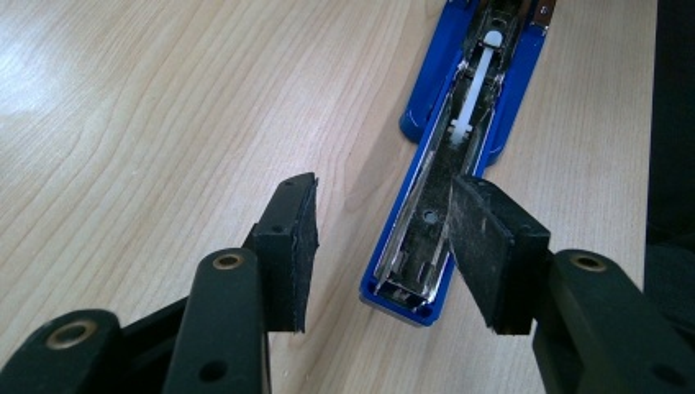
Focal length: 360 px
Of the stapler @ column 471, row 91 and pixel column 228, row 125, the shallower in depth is the stapler @ column 471, row 91.
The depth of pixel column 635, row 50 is 20.3 cm.
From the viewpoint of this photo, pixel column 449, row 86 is 14.6 cm away.
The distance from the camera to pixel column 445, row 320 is 13.9 cm.
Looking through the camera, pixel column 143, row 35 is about 18.8 cm away.
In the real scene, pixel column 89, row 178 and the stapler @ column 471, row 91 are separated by 16.8 cm, point to point.
